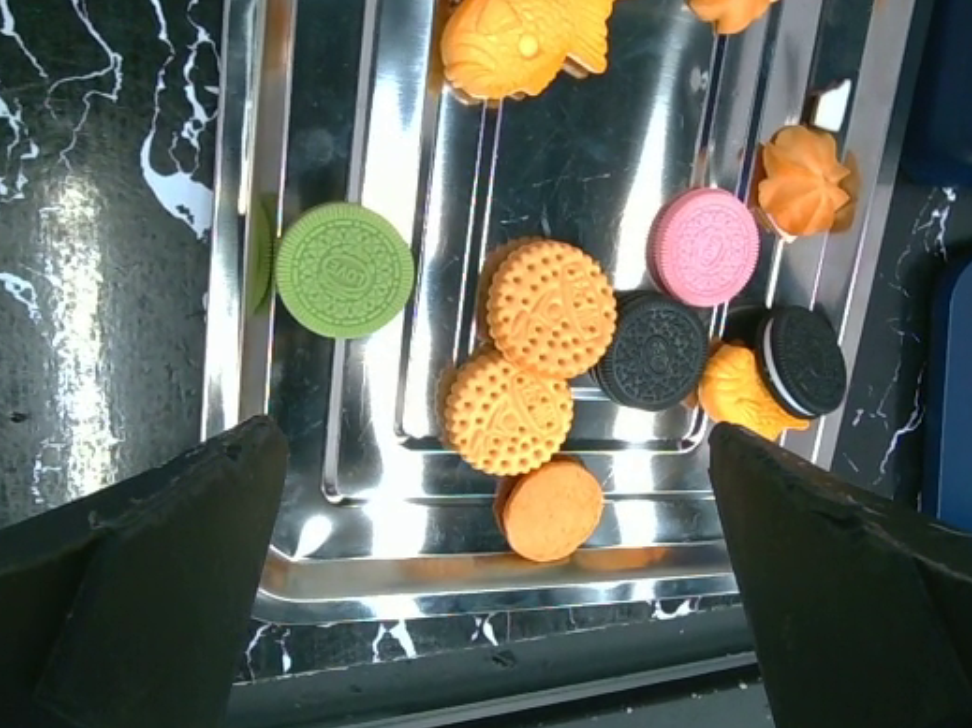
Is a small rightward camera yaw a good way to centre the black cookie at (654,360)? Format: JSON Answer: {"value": "yes"}
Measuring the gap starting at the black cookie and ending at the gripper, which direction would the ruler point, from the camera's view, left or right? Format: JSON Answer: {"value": "left"}
